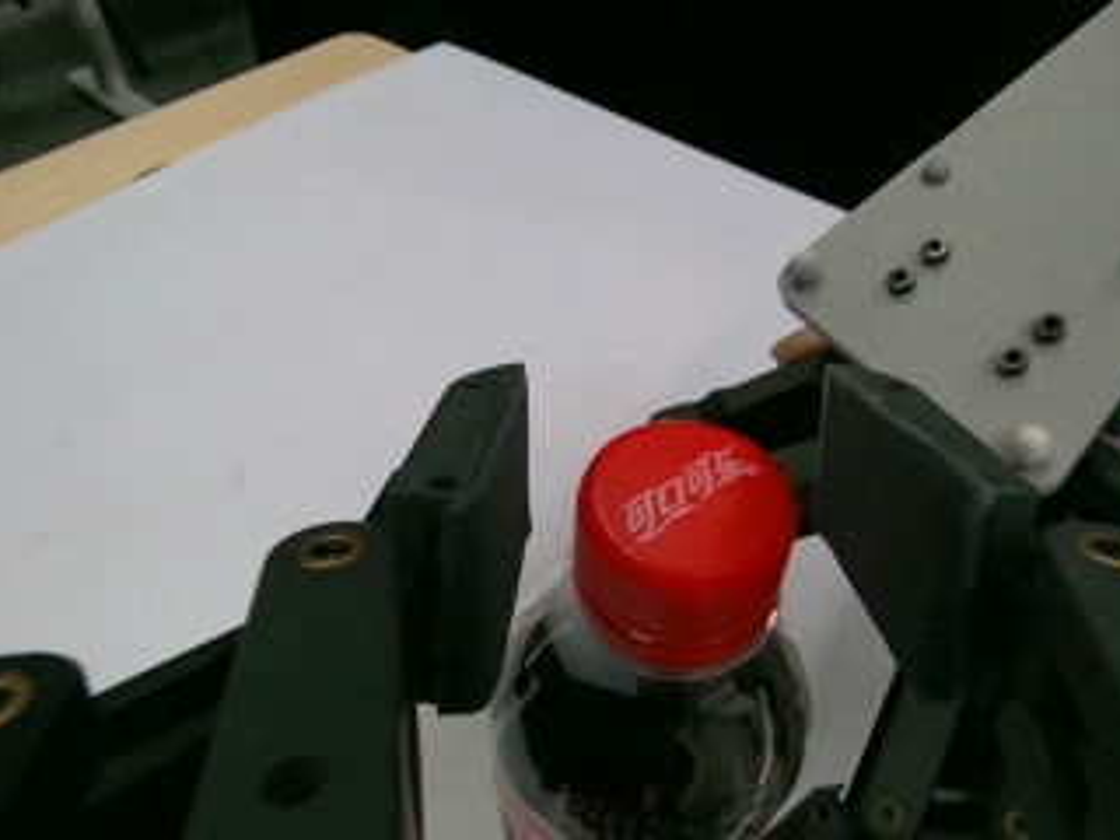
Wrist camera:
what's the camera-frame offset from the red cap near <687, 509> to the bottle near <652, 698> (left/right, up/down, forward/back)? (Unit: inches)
Left: 0.2 inches, down: 1.3 inches, forward: 0.6 inches.

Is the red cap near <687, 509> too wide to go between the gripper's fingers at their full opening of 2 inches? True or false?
False.

